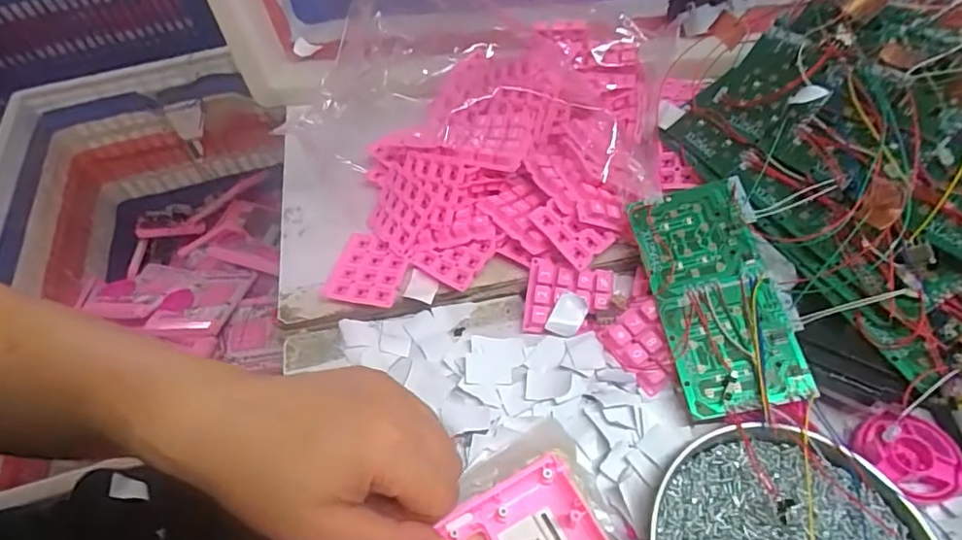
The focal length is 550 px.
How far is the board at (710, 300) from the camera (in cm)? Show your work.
Edges: (684, 189), (756, 410)
Actual span ≈ 14.2 cm
Apparent span = sqrt((756 - 684)^2 + (410 - 189)^2) = 232 px
Depth = focal length * actual span / apparent span = 550 * 14.2 / 232 = 33.7 cm
